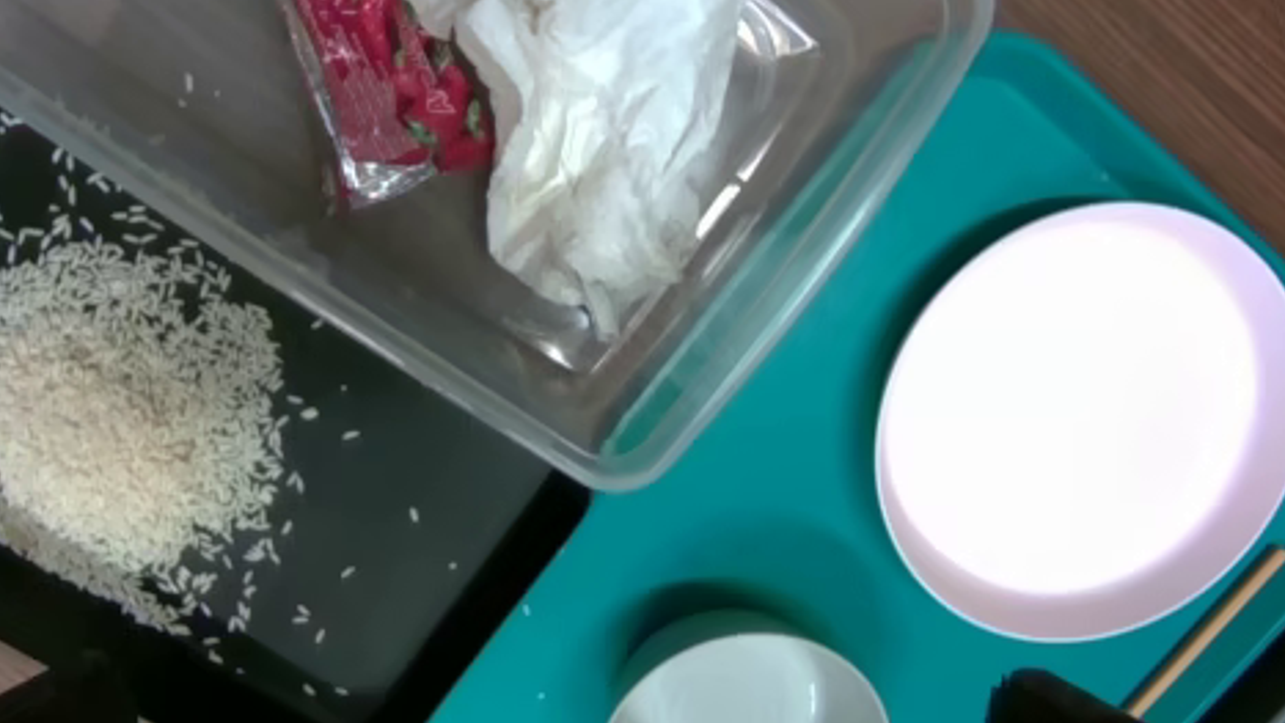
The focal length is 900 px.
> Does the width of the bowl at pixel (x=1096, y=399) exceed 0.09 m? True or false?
True
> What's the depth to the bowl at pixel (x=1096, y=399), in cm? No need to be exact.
Roughly 38 cm from the viewpoint.
